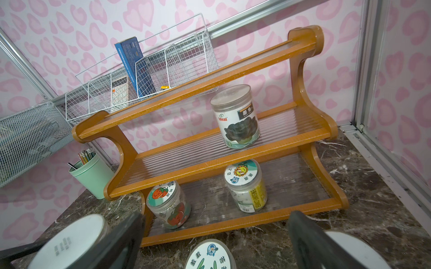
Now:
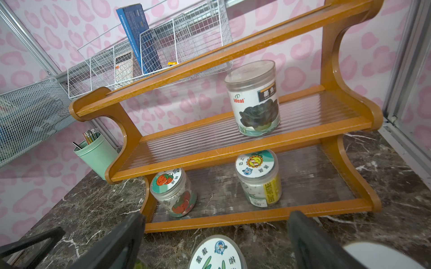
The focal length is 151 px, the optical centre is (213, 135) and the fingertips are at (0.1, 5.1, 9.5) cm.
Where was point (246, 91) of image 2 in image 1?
[228, 111]
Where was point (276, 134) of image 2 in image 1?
[257, 145]
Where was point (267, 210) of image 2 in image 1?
[255, 215]
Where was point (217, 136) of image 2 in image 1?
[208, 150]
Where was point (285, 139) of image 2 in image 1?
[263, 149]
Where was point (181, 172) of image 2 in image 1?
[176, 185]
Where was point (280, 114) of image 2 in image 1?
[261, 128]
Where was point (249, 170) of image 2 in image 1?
[236, 179]
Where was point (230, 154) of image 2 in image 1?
[218, 165]
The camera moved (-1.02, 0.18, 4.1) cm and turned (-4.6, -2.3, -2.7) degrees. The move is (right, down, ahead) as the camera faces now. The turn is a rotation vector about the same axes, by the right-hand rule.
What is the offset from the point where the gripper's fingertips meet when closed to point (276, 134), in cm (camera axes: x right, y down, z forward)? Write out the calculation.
In image 1: (257, 145)
Lens distortion: small
Without the rotation = (257, 145) rotated by (4.6, 2.3, 2.7) degrees = (263, 135)
Shift in x = 263 - 276 = -13 px
Pixels from centre = 263 - 213 = 50 px
Depth = (focal length * move right - pixels from centre * move ahead) / shift = (151 * (-1.02) - 50 * 4.1) / (-13) = (-154.02 - 205) / (-13) = -359.02 / (-13) = 27.6 cm
Right of the camera = (x - centre x) * depth / focal length = (276 - 213) * 27.6 / 151 = 11.5 cm
Down from the camera = (y - centre y) * depth / focal length = (134 - 135) * 27.6 / 151 = -0.2 cm
Offset = (right, down, depth) - fingertips = (11.5, -0.2, 27.6) - (0.1, 5.1, 9.5) = (11.4, -5.3, 18.1) cm
Would closing now pinch that exact spot? no
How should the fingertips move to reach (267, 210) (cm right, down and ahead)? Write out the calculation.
In image 1: (255, 215)
Lens distortion: small, but non-square pixels can throw off triangulation
Estimated depth: about 30.7 cm
Right of the camera: about 10.8 cm
Down from the camera: about 14.4 cm
Offset = (right, down, depth) - fingertips = (10.8, 14.4, 30.7) - (0.1, 5.1, 9.5) = (10.7, 9.3, 21.2) cm
Would closing now pinch that exact spot? no
